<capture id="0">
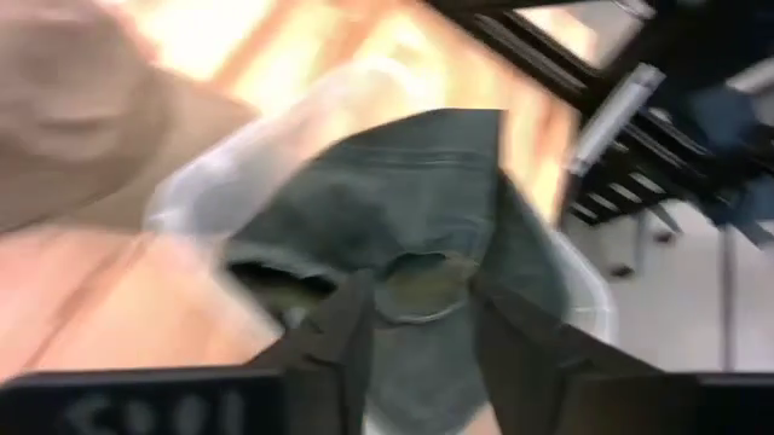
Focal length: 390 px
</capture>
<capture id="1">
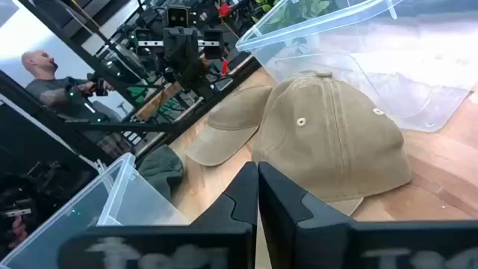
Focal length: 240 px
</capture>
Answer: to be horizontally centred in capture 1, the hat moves left.
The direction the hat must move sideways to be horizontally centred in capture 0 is right.
